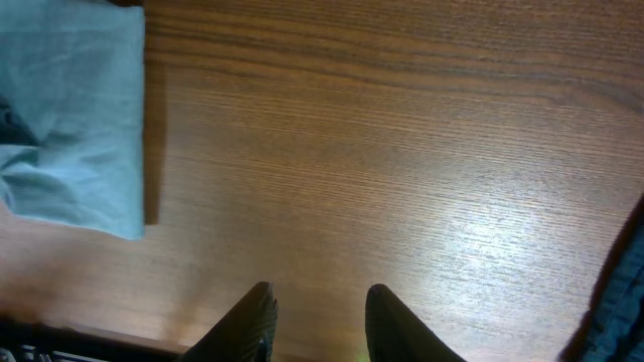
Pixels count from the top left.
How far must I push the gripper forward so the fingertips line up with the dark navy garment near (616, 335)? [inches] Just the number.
4.1
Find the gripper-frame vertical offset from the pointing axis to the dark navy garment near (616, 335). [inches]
5.4 down
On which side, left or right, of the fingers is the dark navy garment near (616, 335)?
right
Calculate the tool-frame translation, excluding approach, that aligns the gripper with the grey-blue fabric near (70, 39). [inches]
6.9 left, 2.6 up
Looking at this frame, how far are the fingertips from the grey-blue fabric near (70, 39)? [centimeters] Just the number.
25.8
